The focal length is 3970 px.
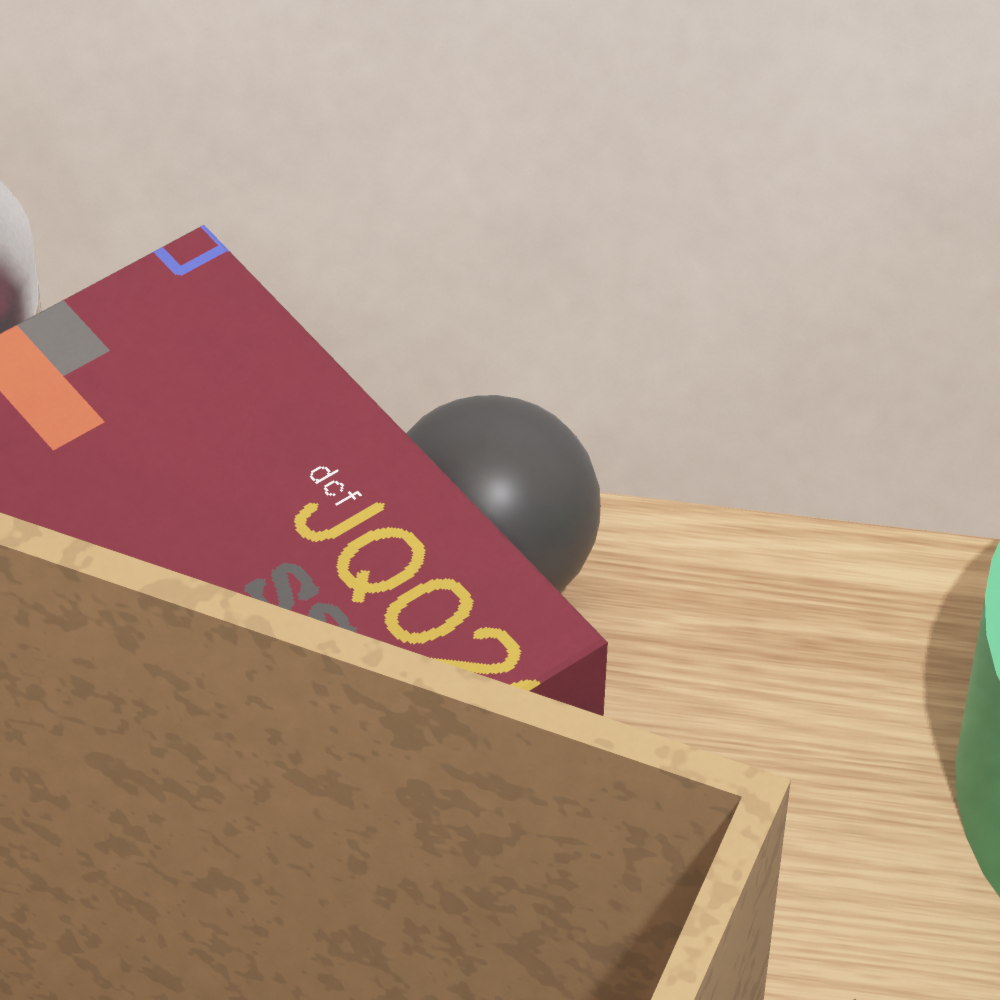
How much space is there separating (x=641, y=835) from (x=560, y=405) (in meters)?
0.82

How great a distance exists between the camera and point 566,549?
0.70 m

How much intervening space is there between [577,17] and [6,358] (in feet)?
1.63

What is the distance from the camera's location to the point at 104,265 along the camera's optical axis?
1.24 metres

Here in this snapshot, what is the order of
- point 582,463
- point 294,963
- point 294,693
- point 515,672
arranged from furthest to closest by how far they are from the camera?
point 582,463 → point 515,672 → point 294,963 → point 294,693

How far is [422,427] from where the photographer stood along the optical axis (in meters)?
0.70

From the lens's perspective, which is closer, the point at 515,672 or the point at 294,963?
the point at 294,963

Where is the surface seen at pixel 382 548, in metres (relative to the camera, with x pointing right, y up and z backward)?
(-0.019, -0.008, -0.631)

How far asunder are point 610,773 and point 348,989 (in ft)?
0.24

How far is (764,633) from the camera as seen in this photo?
0.72 meters

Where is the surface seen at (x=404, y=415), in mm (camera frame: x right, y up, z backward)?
(-31, 27, -1274)

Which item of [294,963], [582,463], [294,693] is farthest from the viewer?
[582,463]

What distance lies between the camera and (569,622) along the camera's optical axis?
62.2 cm

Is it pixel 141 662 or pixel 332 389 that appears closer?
pixel 141 662

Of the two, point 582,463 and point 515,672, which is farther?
point 582,463

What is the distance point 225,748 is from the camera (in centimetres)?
46.3

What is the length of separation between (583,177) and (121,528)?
56.0cm

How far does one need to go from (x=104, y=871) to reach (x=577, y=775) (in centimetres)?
8.3

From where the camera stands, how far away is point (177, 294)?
2.178ft

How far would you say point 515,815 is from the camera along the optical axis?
0.45m

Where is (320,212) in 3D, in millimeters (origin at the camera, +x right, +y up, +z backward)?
(-54, 87, -1205)

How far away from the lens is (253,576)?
2.057ft

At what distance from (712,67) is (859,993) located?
1.665 feet
